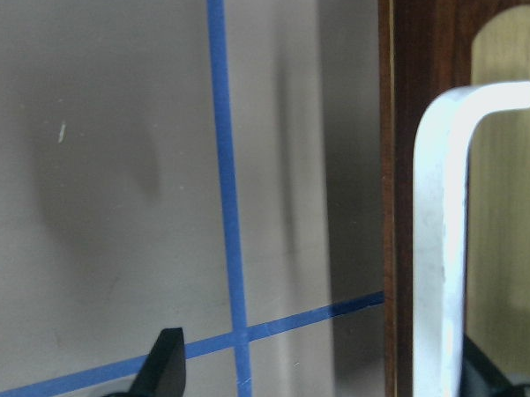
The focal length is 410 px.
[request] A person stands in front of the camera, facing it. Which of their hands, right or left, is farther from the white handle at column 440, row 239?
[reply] right
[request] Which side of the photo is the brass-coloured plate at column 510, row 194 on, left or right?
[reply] right
